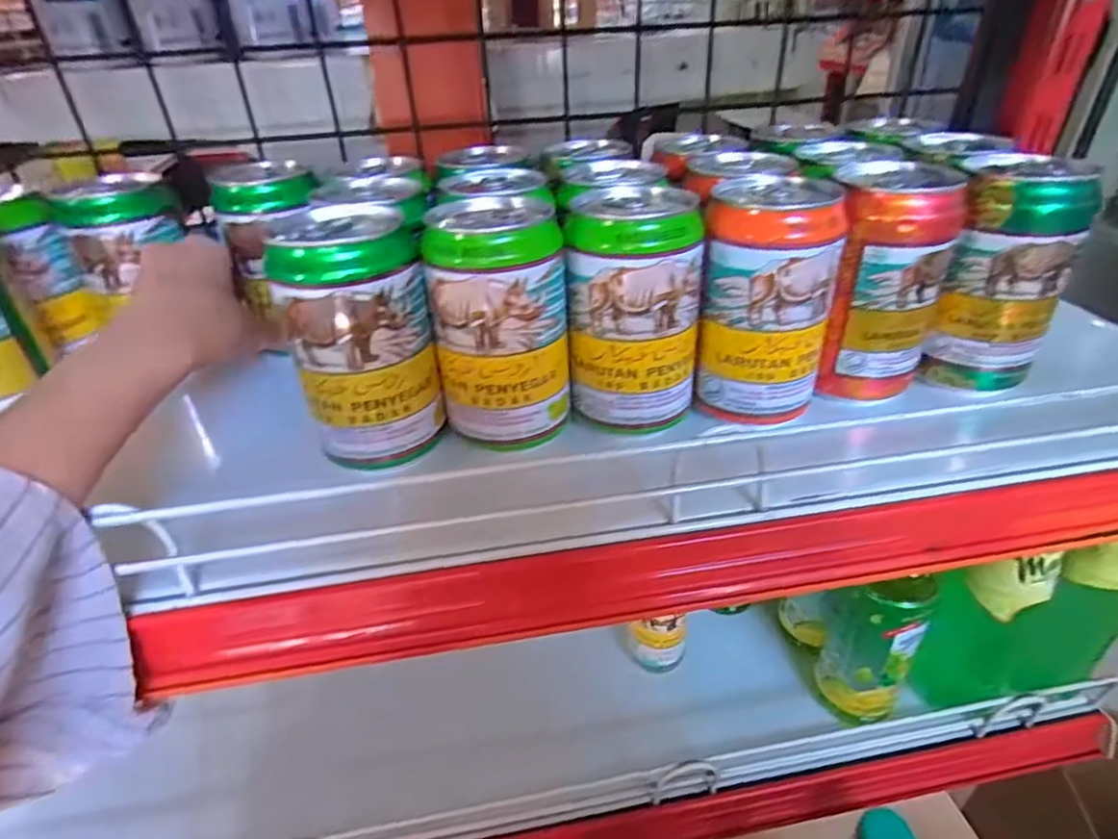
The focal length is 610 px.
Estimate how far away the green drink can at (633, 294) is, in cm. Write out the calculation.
Opposite edges: (633, 185), (633, 432)
Physical span: about 12.1 cm
Apparent span = 432 - 185 = 247 px
Distance = focal length * physical span / apparent span = 610 * 12.1 / 247 = 29.9 cm
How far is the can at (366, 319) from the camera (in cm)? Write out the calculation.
Opposite edges: (327, 205), (383, 468)
Physical span: about 12.6 cm
Apparent span = sqrt((383 - 327)^2 + (468 - 205)^2) = 269 px
Distance = focal length * physical span / apparent span = 610 * 12.6 / 269 = 28.6 cm
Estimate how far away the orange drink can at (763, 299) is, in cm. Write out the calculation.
Opposite edges: (779, 176), (765, 424)
Physical span: about 12.3 cm
Apparent span = sqrt((779 - 765)^2 + (424 - 176)^2) = 248 px
Distance = focal length * physical span / apparent span = 610 * 12.3 / 248 = 30.3 cm
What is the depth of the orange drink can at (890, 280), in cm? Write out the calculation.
Opposite edges: (901, 159), (881, 400)
Physical span: about 12.5 cm
Apparent span = sqrt((901 - 881)^2 + (400 - 159)^2) = 242 px
Distance = focal length * physical span / apparent span = 610 * 12.5 / 242 = 31.5 cm
